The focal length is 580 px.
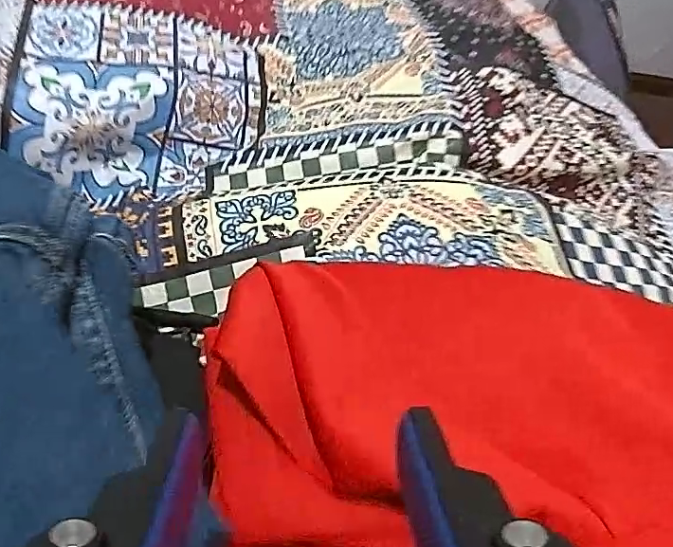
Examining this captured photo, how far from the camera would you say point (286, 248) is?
0.34 metres

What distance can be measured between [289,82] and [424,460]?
47.1cm

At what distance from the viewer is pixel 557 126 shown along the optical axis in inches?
19.84

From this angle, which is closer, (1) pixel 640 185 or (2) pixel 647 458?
(2) pixel 647 458

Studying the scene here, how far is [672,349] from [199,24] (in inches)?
18.64

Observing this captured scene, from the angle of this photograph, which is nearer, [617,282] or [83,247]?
[83,247]

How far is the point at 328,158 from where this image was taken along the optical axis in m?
0.45

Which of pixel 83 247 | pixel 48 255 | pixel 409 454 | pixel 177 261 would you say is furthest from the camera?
pixel 177 261

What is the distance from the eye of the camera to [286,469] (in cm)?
22.8

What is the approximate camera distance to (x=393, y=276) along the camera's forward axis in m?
0.31

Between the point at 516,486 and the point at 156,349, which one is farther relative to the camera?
the point at 156,349

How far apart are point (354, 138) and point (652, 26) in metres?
1.69

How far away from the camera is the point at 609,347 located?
1.001ft

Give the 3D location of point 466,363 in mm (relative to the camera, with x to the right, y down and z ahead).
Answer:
(65, 44, 282)

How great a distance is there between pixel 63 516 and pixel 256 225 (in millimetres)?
226

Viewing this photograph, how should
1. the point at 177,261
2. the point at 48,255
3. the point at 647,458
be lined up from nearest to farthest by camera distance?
the point at 48,255
the point at 647,458
the point at 177,261

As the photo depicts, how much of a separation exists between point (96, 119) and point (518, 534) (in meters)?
0.42

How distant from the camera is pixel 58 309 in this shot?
0.637 ft

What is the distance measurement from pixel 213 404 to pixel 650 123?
71.32 inches

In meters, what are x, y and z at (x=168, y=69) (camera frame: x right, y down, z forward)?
(-0.138, -0.170, 0.448)

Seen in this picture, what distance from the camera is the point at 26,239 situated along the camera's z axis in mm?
200

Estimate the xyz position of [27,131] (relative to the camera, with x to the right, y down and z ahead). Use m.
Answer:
(-0.230, -0.108, 0.383)

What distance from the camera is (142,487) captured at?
0.285 feet
